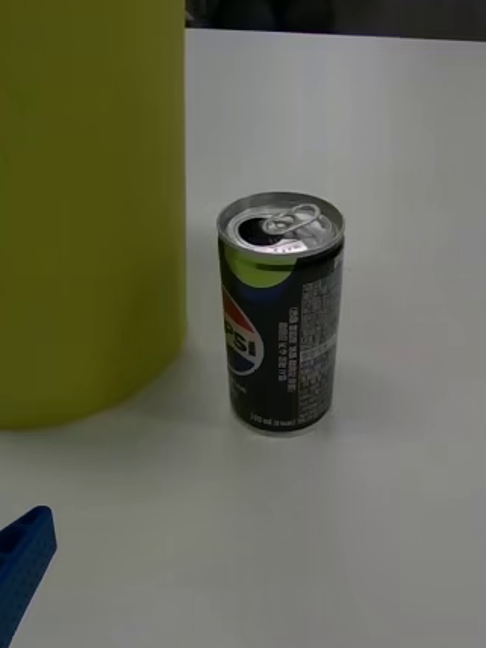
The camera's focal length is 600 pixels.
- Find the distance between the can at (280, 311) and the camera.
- 0.239 m
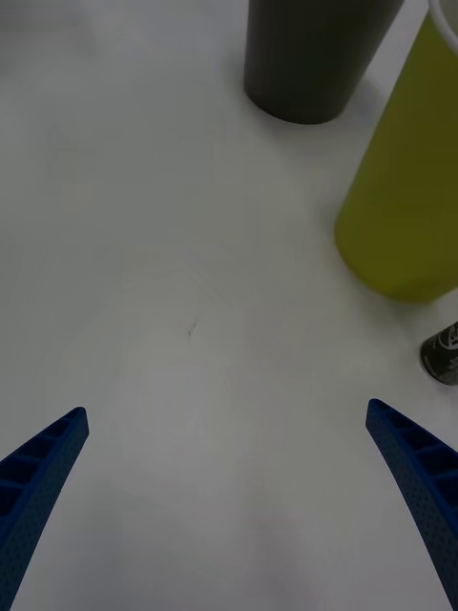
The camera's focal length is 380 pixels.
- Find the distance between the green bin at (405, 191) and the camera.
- 0.303 m
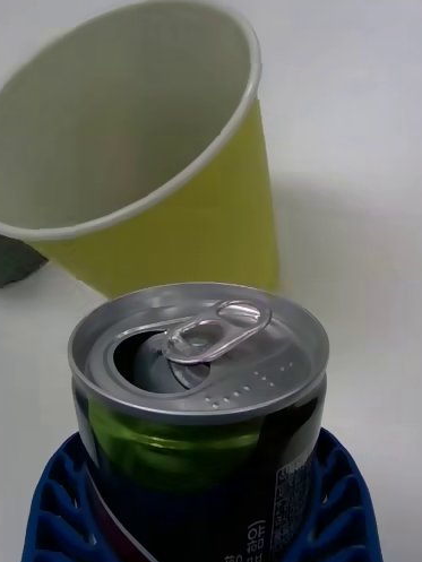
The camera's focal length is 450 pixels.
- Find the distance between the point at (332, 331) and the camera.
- 0.396 m
